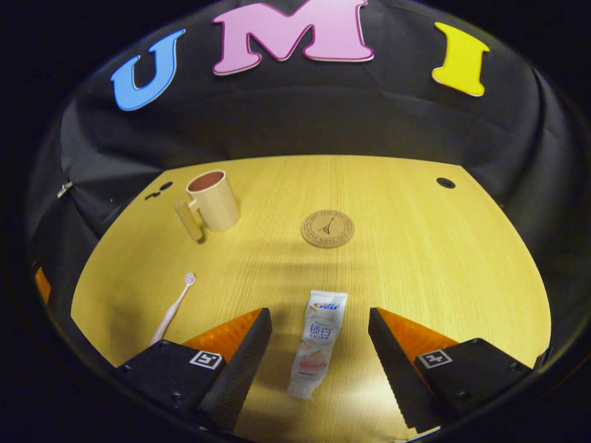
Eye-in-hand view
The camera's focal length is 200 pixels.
Range to the point at column 335, row 204? Tell me briefly.

Maybe 378mm.

Could you estimate how far the point at column 173, row 297 is from the camera? Tell me briefly.

Estimated at 252mm.

What's the camera depth reading for the point at column 401, row 204? Tell me briefly.

The depth is 356mm.

How far is the point at column 394, row 243 from where the picture was taken? Tell me briefly.

About 283mm.

Find the depth of the point at column 282, row 146. Tell me briefly.

About 541mm from the camera.

